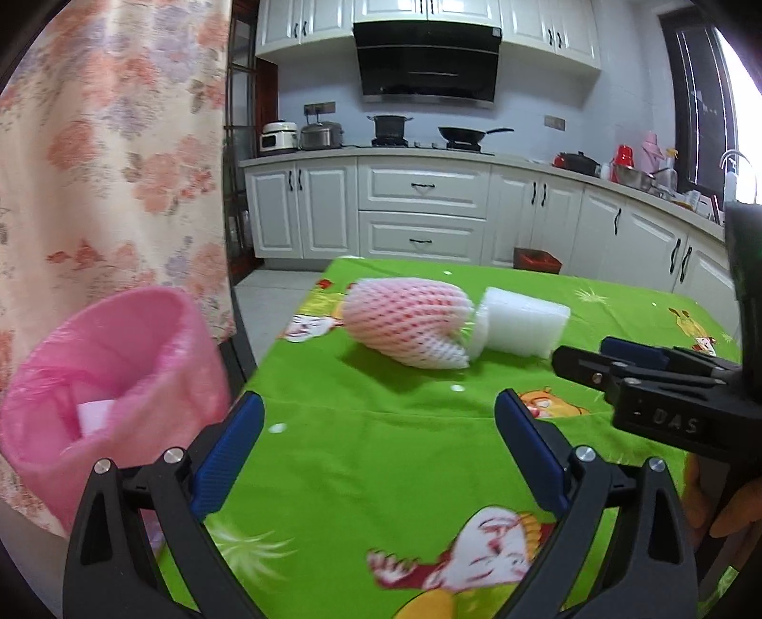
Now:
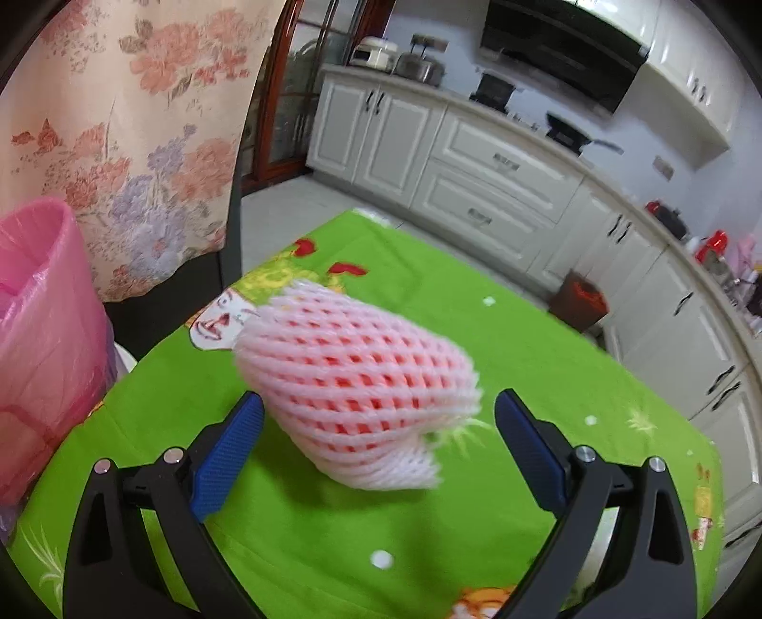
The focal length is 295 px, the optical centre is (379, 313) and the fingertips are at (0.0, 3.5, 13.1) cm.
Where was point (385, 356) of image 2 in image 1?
[416, 293]
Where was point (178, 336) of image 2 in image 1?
[279, 344]
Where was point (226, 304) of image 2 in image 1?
[299, 320]
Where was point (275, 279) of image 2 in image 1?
[318, 302]
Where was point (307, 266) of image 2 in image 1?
[333, 291]
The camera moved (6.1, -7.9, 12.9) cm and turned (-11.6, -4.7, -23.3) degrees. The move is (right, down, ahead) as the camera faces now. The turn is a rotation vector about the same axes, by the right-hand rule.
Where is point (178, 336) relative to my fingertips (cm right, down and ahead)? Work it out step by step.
Match in image 1: (279, 344)
Lens distortion: too large to triangulate
Estimated depth ≈ 15.8 cm
Right of the camera ≈ -13.0 cm
Down from the camera ≈ 1.5 cm
Offset = (right, down, depth) - fingertips = (-13.0, 1.5, 15.8) - (0.0, 3.5, 13.1) = (-13.0, -2.0, 2.7) cm
Between the fingers? no
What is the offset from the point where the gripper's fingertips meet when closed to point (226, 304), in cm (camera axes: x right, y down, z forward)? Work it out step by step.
Match in image 1: (299, 320)
Lens distortion: too large to triangulate
Estimated depth ≈ 18.6 cm
Right of the camera ≈ -10.7 cm
Down from the camera ≈ -0.7 cm
Offset = (right, down, depth) - fingertips = (-10.7, -0.7, 18.6) - (0.0, 3.5, 13.1) = (-10.7, -4.2, 5.5) cm
Between the fingers? no
